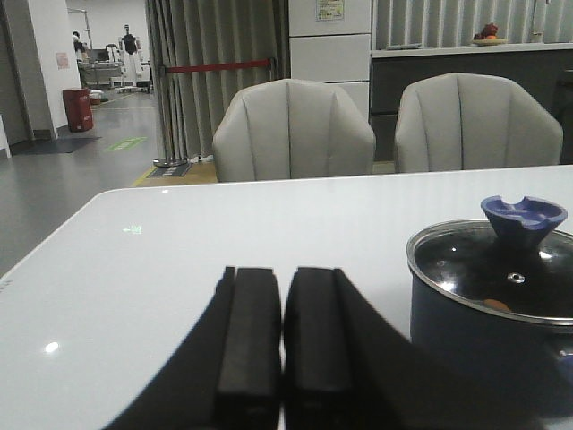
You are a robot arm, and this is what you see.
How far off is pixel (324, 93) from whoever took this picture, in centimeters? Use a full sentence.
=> Relative to the camera, pixel (324, 93) sits at a depth of 135.2 cm.
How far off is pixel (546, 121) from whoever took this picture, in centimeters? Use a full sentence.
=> Relative to the camera, pixel (546, 121) sits at a depth of 126.8 cm.
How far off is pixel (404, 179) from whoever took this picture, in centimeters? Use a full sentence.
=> Relative to the camera, pixel (404, 179) sits at a depth of 89.2 cm.
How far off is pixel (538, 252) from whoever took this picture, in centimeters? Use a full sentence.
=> Relative to the camera, pixel (538, 252) sits at a depth of 35.0 cm.
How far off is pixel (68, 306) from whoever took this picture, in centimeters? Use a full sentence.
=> Relative to the camera, pixel (68, 306) sits at a depth of 49.6 cm.
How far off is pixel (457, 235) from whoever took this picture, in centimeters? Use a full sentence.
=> Relative to the camera, pixel (457, 235) sits at a depth of 41.8 cm.
